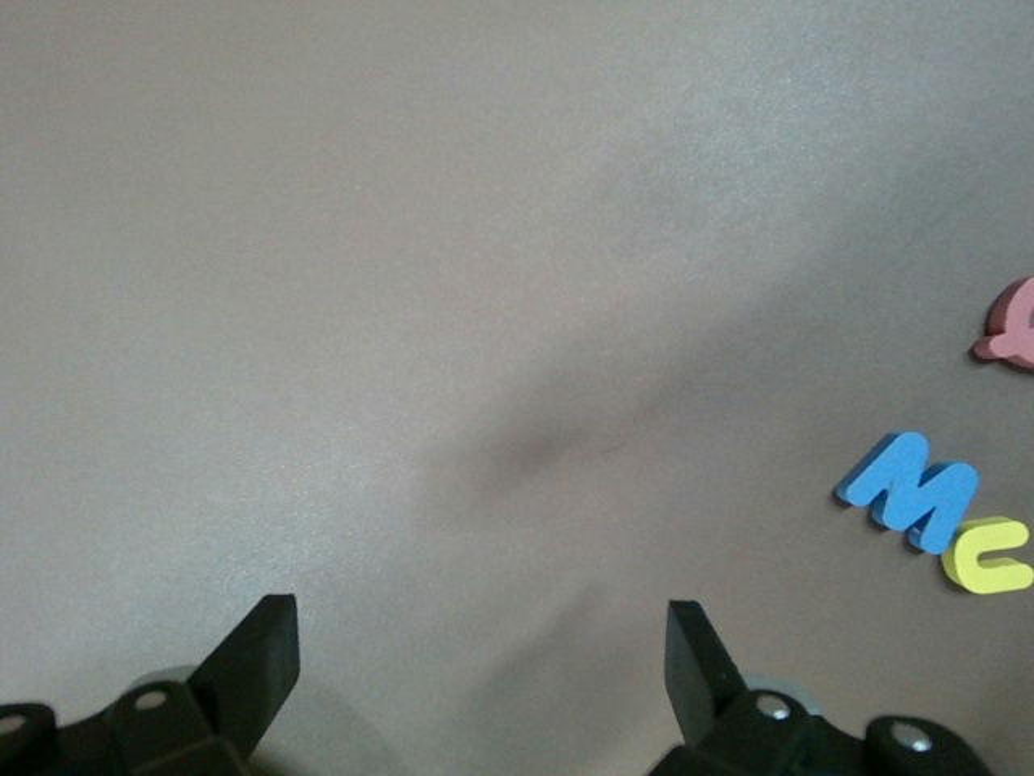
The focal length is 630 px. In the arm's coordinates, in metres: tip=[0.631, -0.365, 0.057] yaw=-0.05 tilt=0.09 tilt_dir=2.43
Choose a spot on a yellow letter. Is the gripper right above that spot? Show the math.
Yellow letter: at (999, 574)
Spot straight below the gripper: (506, 561)
Error right in the image ≈ 0.166 m
Error up in the image ≈ -0.004 m
Image right, in the arm's axes = (cos(yaw), sin(yaw)) = (cos(-0.05), sin(-0.05)) = (0.999, -0.050)
Image up, in the arm's axes = (-sin(yaw), cos(yaw)) = (0.050, 0.999)
Move = error right · image right + error up · image up = 0.166 · (0.999, -0.050) + (-0.004) · (0.050, 0.999) = (0.166, -0.012) m
Goal = tip + move = (0.631, -0.365) + (0.166, -0.012) = (0.797, -0.377) m
Length of the move = √(0.166² + (-0.012)²) = 0.166 m
Lined up (within 0.02 m)? 0.166 ≥ 0.02, so no
